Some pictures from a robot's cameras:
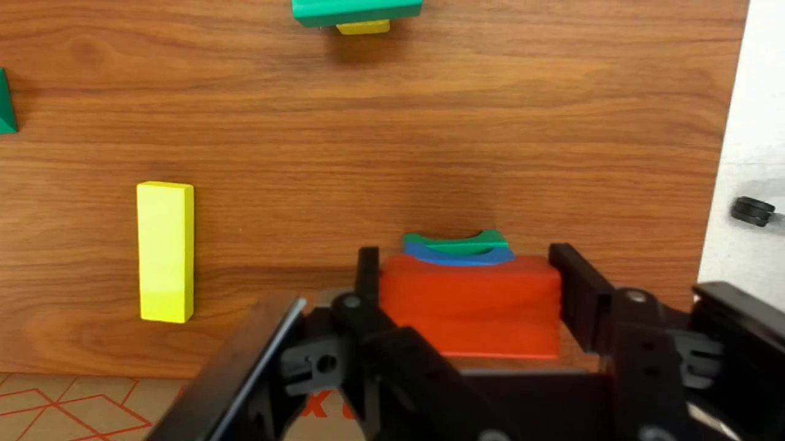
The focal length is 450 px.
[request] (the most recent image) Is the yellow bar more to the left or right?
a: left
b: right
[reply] a
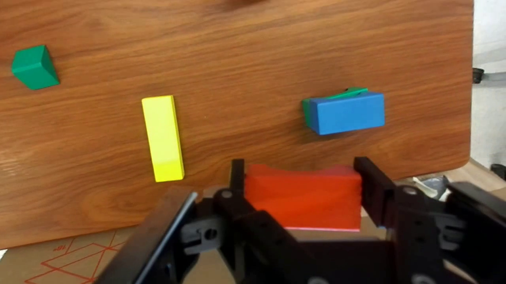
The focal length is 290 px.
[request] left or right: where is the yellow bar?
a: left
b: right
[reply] a
